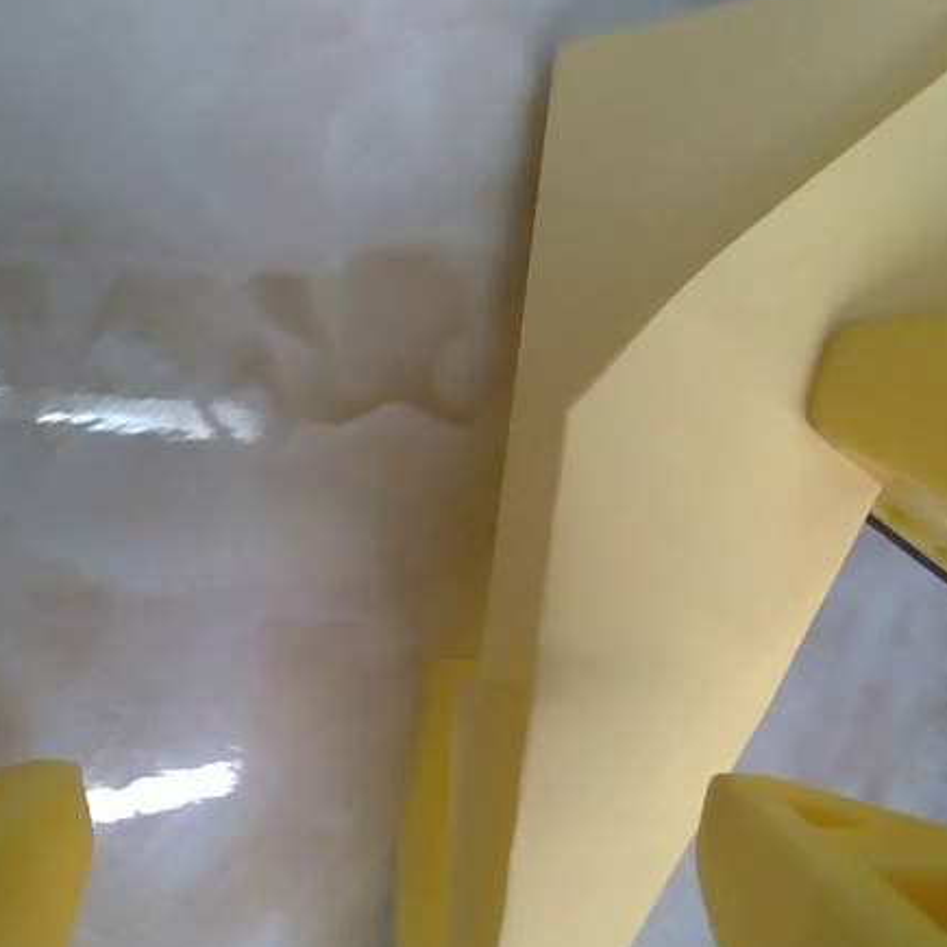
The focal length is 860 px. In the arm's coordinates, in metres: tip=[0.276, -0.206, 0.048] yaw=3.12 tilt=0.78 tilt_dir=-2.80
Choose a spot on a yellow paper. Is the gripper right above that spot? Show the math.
Yellow paper: pixel (769, 170)
Spot straight below the gripper: (221, 701)
Gap right in the image: about 0.051 m
Gap up in the image: about 0.070 m
Image right, in the arm's axes = (cos(yaw), sin(yaw)) = (cos(3.12), sin(3.12)) = (-1.000, 0.022)
Image up, in the arm's axes = (-sin(yaw), cos(yaw)) = (-0.022, -1.000)
Move = gap right * image right + gap up * image up = 0.051 * (-1.000, 0.022) + 0.070 * (-0.022, -1.000) = (-0.053, -0.069) m
Target = tip + move = (0.276, -0.206) + (-0.053, -0.069) = (0.223, -0.275) m
Length of the move = sqrt((-0.053)^2 + (-0.069)^2) = 0.087 m
Lined up (within 0.02 m)? 0.087 >= 0.02, so no
